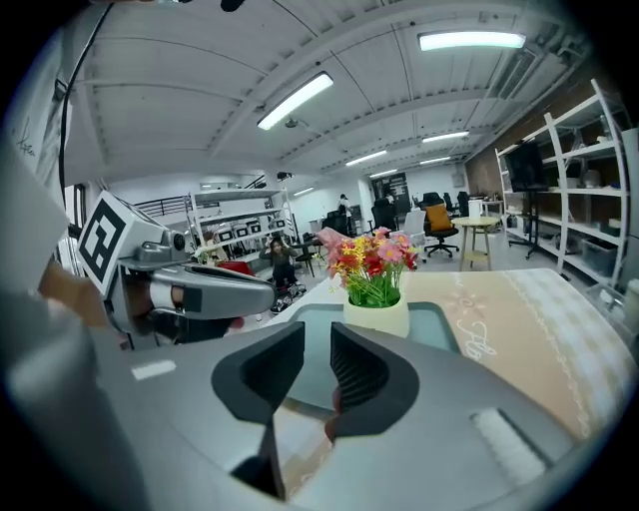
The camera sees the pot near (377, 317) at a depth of 22.6 centimeters.
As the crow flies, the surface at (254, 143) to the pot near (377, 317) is 375.6 centimeters.
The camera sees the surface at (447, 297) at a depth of 29.3 centimeters.
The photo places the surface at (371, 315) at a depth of 22.9 centimeters.
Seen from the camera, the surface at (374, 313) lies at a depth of 22.7 centimeters.
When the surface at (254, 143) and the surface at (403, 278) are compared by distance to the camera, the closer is the surface at (403, 278).
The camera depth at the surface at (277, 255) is 230.8 centimeters.
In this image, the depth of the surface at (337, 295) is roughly 45.3 centimeters.
